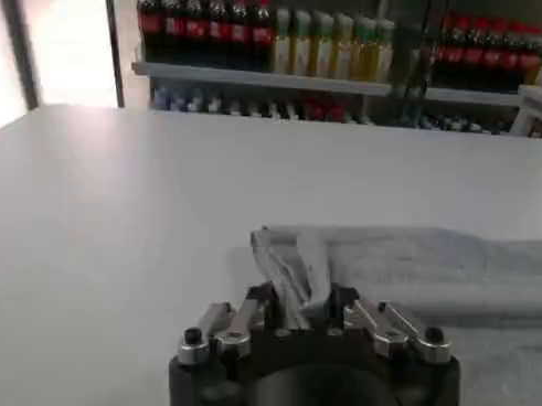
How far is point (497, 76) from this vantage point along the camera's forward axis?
1.330 metres

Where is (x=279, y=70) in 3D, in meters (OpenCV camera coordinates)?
(0.031, -0.459, 1.262)

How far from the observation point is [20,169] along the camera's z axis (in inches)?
13.84

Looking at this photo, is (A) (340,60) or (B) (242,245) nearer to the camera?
(B) (242,245)

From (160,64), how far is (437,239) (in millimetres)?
1150

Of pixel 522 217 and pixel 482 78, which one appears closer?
pixel 522 217

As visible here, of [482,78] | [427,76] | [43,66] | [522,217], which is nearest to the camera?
[522,217]

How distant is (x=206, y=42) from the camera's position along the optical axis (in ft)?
3.980

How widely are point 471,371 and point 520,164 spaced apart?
1.374 feet

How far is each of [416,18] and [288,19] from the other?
41.0cm

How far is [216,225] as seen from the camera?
29.6 cm

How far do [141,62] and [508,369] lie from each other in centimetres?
129.4

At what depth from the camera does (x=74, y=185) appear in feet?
1.093

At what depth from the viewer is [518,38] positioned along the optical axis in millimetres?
1276

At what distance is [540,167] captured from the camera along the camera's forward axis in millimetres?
495

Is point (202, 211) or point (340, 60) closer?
point (202, 211)

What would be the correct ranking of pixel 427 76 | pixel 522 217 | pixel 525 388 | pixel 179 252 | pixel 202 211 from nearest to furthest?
pixel 525 388
pixel 179 252
pixel 202 211
pixel 522 217
pixel 427 76

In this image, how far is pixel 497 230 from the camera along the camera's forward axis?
331mm

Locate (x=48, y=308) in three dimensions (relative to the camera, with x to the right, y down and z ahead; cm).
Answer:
(-12.6, 6.0, 20.8)

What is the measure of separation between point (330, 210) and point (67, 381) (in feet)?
0.773

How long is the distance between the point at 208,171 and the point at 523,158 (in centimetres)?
45.8

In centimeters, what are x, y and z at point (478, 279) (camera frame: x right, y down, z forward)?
(14.7, 5.4, 25.1)

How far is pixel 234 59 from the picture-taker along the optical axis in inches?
49.41
